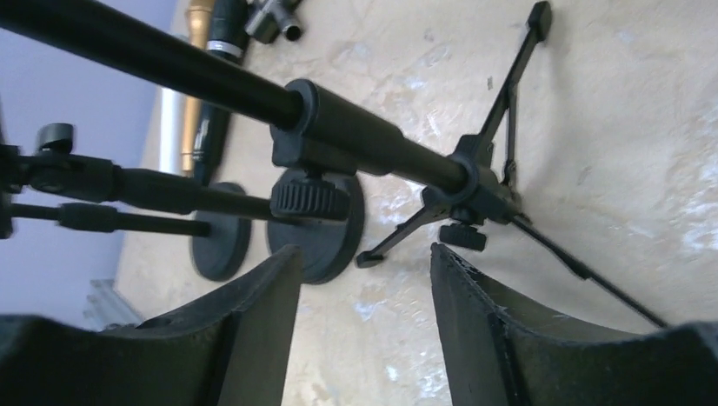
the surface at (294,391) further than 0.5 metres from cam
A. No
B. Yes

A

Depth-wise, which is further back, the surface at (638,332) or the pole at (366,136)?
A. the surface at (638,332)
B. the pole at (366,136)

A

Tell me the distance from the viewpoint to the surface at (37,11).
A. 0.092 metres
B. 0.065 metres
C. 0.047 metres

B

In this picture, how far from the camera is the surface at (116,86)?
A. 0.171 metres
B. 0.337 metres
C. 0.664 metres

C

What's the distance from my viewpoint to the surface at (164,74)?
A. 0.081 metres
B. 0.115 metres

A

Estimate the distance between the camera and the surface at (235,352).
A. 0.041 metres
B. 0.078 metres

B

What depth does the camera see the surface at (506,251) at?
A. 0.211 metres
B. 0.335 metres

A

